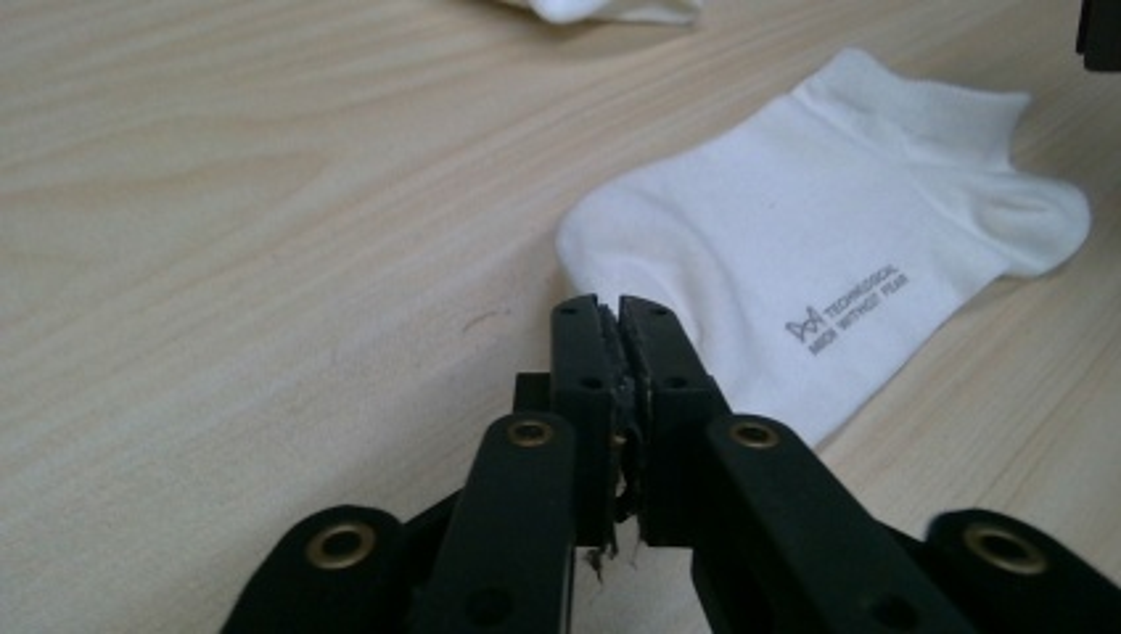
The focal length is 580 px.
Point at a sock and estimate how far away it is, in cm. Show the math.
Pixel: (818, 239)
Edges: (746, 120), (917, 349)
Apparent span = sqrt((917 - 746)**2 + (349 - 120)**2) = 286 px
Physical span ~ 8.3 cm
Depth = focal length * physical span / apparent span = 580 * 8.3 / 286 = 16.8 cm
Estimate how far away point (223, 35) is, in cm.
15.8
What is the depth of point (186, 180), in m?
0.135
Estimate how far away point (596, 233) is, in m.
0.126
